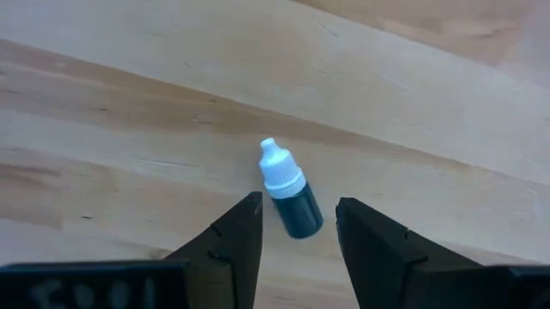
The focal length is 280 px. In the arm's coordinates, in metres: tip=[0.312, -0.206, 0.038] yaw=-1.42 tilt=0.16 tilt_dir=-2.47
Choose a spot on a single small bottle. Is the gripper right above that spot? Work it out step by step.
Single small bottle: pixel (291, 197)
Spot straight below the gripper: (293, 169)
Error right in the image ~ -0.002 m
Error up in the image ~ -0.014 m
Image right, in the arm's axes = (cos(yaw), sin(yaw)) = (cos(-1.42), sin(-1.42)) = (0.150, -0.989)
Image up, in the arm's axes = (-sin(yaw), cos(yaw)) = (0.989, 0.150)
Move = error right * image right + error up * image up = -0.002 * (0.150, -0.989) + (-0.014) * (0.989, 0.150) = (-0.014, 0.000) m
Goal = tip + move = (0.312, -0.206) + (-0.014, 0.000) = (0.298, -0.206) m
Distance to move = sqrt((-0.014)**2 + 0.000**2) = 0.014 m
Lined up (within 0.02 m)? 0.014 < 0.02, so yes
